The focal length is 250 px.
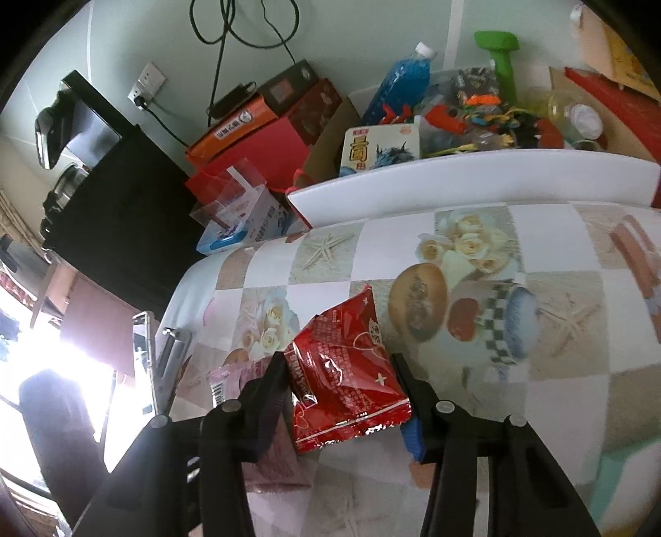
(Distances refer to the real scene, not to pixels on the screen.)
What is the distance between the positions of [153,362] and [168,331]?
63mm

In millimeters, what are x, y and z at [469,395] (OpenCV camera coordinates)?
(76, 59, 121)

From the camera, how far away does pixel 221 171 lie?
1.268ft

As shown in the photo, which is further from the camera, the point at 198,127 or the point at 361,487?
the point at 198,127

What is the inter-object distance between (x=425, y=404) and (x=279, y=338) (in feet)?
0.48

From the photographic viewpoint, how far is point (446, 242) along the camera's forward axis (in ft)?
0.53

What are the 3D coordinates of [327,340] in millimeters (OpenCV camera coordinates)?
(-3, 22, 113)

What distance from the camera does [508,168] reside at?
0.15 m

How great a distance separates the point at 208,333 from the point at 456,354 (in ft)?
0.83

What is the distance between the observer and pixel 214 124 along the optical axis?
1.079 ft

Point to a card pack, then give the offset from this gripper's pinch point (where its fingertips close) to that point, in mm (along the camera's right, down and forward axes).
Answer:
[378,150], offset (53, -211, 149)

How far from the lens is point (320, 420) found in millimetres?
92

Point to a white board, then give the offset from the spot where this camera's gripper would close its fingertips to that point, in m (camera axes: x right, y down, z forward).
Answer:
(474, 177), offset (0.111, -0.128, 0.037)

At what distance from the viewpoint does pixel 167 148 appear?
53.9 cm

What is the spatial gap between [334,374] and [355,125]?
455mm

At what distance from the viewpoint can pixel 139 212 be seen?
373mm

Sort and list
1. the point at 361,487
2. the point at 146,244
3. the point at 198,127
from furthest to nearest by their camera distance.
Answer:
the point at 198,127, the point at 146,244, the point at 361,487

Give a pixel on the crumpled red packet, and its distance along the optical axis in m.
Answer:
[347, 379], 0.096 m

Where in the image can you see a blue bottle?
[398, 89]

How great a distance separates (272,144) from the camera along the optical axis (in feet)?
1.05

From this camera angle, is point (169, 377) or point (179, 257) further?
point (179, 257)

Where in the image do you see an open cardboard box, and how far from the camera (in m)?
[330,136], 0.329 m

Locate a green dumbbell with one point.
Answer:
(501, 62)
